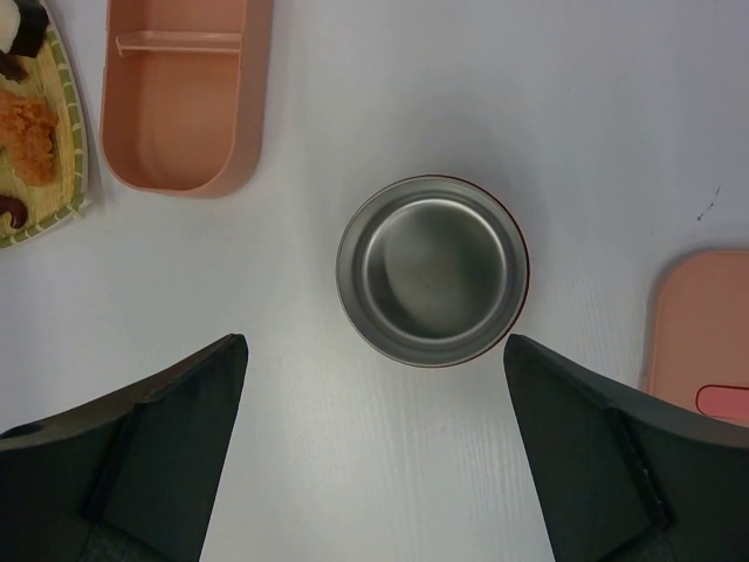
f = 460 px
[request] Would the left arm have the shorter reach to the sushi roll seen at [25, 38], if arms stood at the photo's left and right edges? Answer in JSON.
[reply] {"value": "yes"}
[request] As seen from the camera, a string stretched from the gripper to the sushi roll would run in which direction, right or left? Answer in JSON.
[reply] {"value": "left"}
